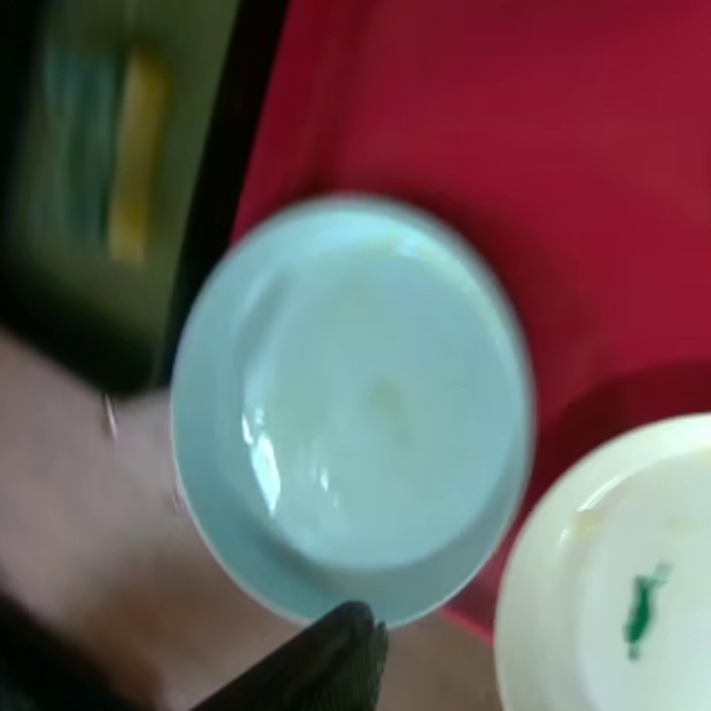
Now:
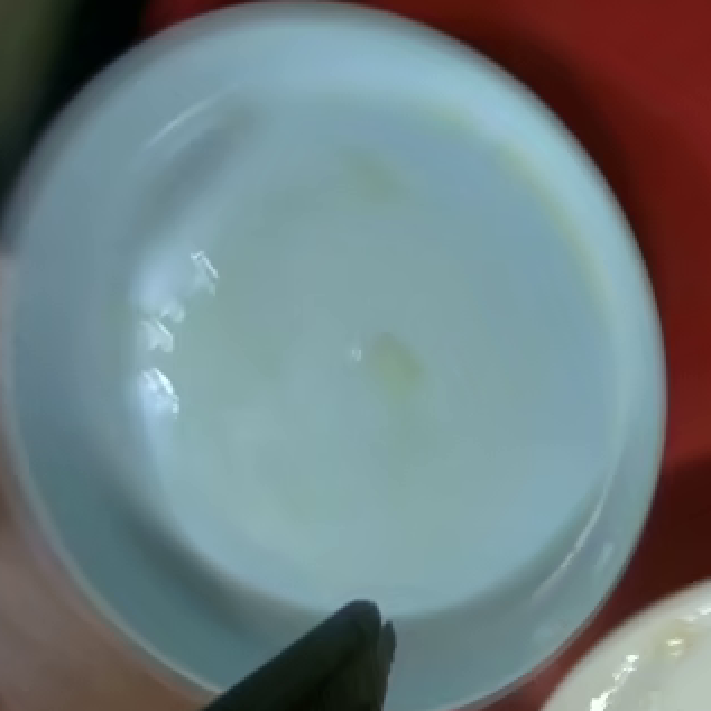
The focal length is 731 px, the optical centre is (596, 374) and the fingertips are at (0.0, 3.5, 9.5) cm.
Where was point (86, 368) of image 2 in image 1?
[223, 449]
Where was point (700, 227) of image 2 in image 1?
[531, 267]
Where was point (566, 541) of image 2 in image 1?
[502, 476]
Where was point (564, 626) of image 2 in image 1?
[503, 525]
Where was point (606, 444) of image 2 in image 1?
[510, 410]
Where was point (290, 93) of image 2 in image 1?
[304, 257]
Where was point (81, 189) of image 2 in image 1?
[206, 344]
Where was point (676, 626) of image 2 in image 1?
[580, 516]
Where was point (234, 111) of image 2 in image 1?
[279, 276]
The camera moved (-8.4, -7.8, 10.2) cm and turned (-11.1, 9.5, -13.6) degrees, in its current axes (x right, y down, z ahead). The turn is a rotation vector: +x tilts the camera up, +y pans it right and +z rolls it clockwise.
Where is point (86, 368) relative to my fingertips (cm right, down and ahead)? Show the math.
In image 1: (223, 449)
Lens distortion: small
With the camera's turn undone = (223, 449) rotated by (11.1, -9.5, 13.6) degrees = (59, 192)
Parallax in y = 192 - 368 = -176 px
Pixels from centre = 192 - 374 = -182 px
Depth = (focal length * move down - pixels from centre * move ahead) / parallax = (731 * (-7.8) - (-182) * 10.2) / (-176) = (-5701.8 - (-1856.4)) / (-176) = -3845.4 / (-176) = 21.8 cm
Right of the camera ≈ -15.4 cm
Down from the camera ≈ -0.2 cm
Offset = (right, down, depth) - fingertips = (-15.4, -0.2, 21.8) - (0.0, 3.5, 9.5) = (-15.4, -3.7, 12.3) cm
If I closed now, would that point be between the fingertips? no
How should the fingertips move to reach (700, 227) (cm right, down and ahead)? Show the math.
In image 1: (531, 267)
Lens distortion: small
With the camera's turn undone = (531, 267) rotated by (11.1, -9.5, 13.6) degrees = (447, 83)
Parallax in x = 447 - 700 = -253 px
Pixels from centre = 447 - 596 = -149 px
Depth = (focal length * move right - pixels from centre * move ahead) / parallax = (731 * (-8.4) - (-149) * 10.2) / (-253) = (-6140.4 - (-1519.8)) / (-253) = -4620.6 / (-253) = 18.3 cm
Right of the camera = (x - centre x) * depth / focal length = (700 - 596) * 18.3 / 731 = 2.6 cm
Down from the camera = (y - centre y) * depth / focal length = (227 - 374) * 18.3 / 731 = -3.7 cm
Offset = (right, down, depth) - fingertips = (2.6, -3.7, 18.3) - (0.0, 3.5, 9.5) = (2.6, -7.2, 8.8) cm
If I closed now, would that point be between the fingertips? no
